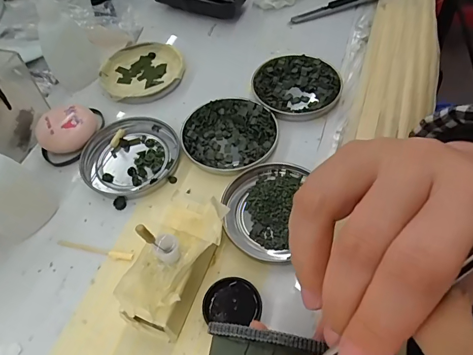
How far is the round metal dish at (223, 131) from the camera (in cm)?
31.8
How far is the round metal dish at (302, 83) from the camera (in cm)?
34.6
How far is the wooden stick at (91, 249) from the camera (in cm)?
26.9
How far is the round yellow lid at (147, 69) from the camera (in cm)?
37.5
